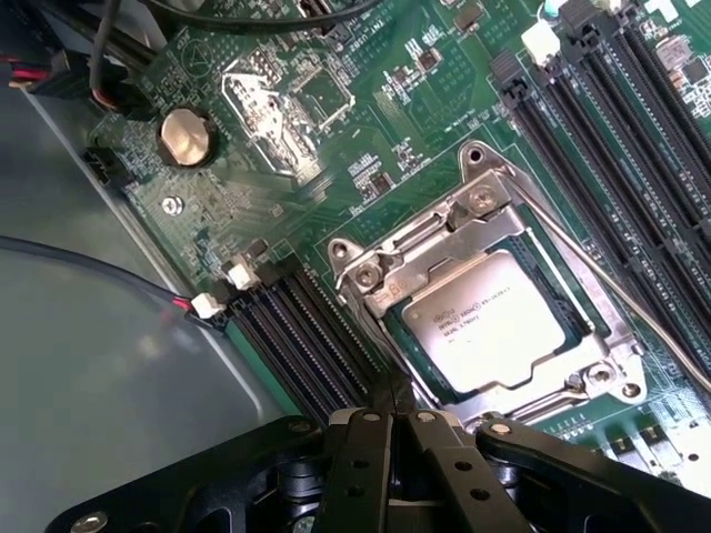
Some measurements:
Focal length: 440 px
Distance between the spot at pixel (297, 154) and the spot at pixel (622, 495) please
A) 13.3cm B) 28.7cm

A

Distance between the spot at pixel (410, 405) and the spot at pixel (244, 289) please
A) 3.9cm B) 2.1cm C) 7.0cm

C

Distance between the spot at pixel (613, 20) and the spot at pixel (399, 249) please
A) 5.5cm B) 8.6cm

B

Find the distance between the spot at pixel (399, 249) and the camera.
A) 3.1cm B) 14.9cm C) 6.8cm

B

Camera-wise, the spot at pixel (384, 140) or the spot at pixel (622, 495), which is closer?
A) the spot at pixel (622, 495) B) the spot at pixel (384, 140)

A

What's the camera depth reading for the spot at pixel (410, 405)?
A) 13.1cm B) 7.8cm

A

